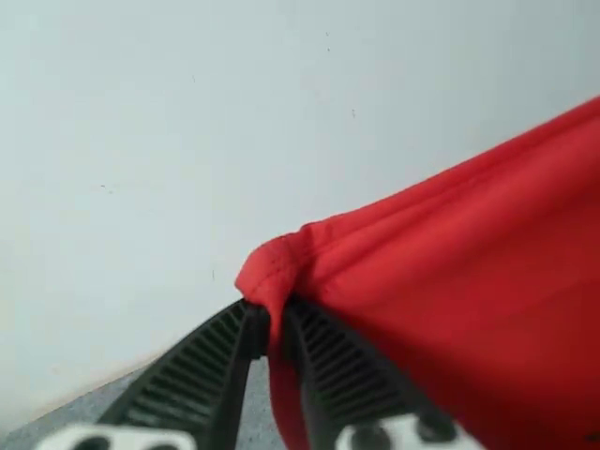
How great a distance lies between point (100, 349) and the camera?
1.500 feet

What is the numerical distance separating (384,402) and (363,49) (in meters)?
0.285

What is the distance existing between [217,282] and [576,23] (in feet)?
1.214

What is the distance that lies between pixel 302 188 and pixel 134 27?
175 mm

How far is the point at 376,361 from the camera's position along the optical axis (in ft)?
0.314

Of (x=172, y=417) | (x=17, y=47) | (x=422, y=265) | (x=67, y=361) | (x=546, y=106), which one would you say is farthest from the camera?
(x=67, y=361)

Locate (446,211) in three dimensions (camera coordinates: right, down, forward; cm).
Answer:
(5.0, -0.5, 14.3)

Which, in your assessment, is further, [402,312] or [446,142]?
[446,142]

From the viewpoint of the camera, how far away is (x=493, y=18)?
0.309m

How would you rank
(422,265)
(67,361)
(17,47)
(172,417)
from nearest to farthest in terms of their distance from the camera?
1. (172,417)
2. (422,265)
3. (17,47)
4. (67,361)

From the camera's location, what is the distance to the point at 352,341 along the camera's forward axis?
103 millimetres

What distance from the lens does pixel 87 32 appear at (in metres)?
0.298

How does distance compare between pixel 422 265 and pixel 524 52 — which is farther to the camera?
pixel 524 52

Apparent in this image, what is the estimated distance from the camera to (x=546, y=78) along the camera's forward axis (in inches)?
13.15

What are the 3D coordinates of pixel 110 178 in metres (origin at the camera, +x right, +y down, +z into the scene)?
(-0.157, -0.039, 0.354)

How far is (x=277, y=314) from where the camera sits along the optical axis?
12.3cm

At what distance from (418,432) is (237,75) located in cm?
29.3

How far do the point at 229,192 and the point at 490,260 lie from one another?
25.9 cm

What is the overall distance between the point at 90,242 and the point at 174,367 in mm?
334

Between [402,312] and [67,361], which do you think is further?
[67,361]

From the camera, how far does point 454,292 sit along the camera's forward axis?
0.147 meters

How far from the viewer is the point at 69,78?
312 mm

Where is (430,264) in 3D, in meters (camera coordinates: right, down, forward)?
(0.045, 0.013, 0.142)
